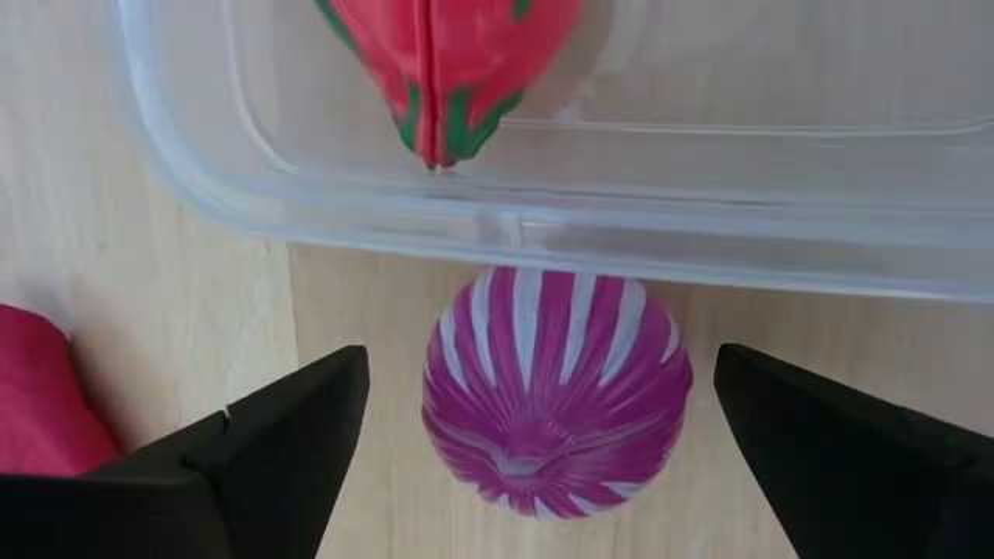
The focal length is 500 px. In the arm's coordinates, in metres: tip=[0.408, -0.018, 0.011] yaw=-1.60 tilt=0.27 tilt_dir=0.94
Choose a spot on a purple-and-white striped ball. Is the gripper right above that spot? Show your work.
Purple-and-white striped ball: at (556, 370)
Where the gripper would land: (547, 372)
Offset right in the picture ≈ 0.005 m
Offset up in the picture ≈ 0.010 m
Picture right, in the arm's axes = (cos(yaw), sin(yaw)) = (cos(-1.60), sin(-1.60)) = (-0.029, -1.000)
Picture up, in the arm's axes = (-sin(yaw), cos(yaw)) = (1.000, -0.029)
Move = offset right × picture right + offset up × picture up = 0.005 × (-0.029, -1.000) + 0.010 × (1.000, -0.029) = (0.010, -0.005) m
New position = tip + move = (0.408, -0.018) + (0.010, -0.005) = (0.418, -0.023) m
Distance to move = √(0.010² + (-0.005)²) = 0.011 m
Lined up (within 0.02 m)? 0.011 < 0.02, so yes
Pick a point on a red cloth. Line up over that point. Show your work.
Red cloth: at (56, 443)
Where the gripper would land: (547, 372)
Offset right in the picture ≈ -0.160 m
Offset up in the picture ≈ -0.041 m
Picture right, in the arm's axes = (cos(yaw), sin(yaw)) = (cos(-1.60), sin(-1.60)) = (-0.029, -1.000)
Picture up, in the arm's axes = (-sin(yaw), cos(yaw)) = (1.000, -0.029)
Move = offset right × picture right + offset up × picture up = -0.160 × (-0.029, -1.000) + (-0.041) × (1.000, -0.029) = (-0.036, 0.161) m
New position = tip + move = (0.408, -0.018) + (-0.036, 0.161) = (0.372, 0.143) m
Distance to move = √((-0.036)² + 0.161²) = 0.165 m
Lined up to begin with (within 0.02 m)? 0.165 ≥ 0.02, so no
